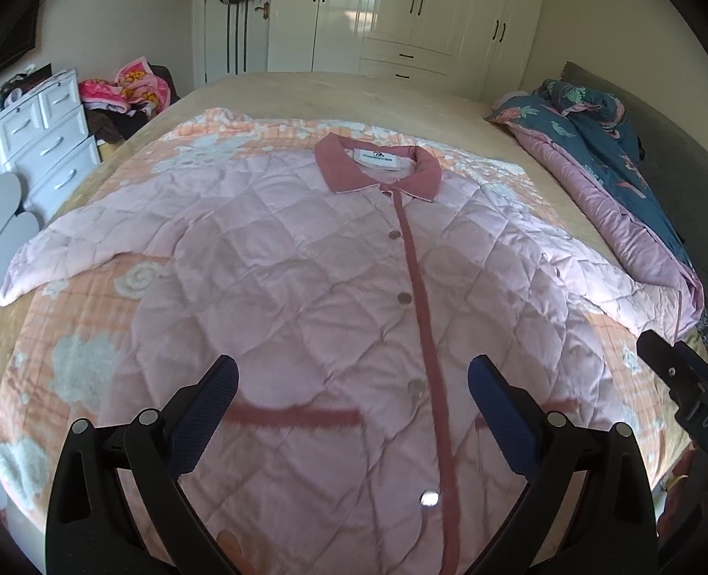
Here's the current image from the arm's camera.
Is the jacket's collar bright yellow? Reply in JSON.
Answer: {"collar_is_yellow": false, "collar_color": "dusty pink"}
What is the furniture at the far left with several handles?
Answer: It is a white chest of drawers.
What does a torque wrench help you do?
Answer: It helps you tighten a bolt or nut to a specific torque.
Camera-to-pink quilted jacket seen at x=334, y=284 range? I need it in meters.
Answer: 0.292 m.
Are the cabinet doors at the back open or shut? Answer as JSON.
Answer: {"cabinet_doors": "shut"}
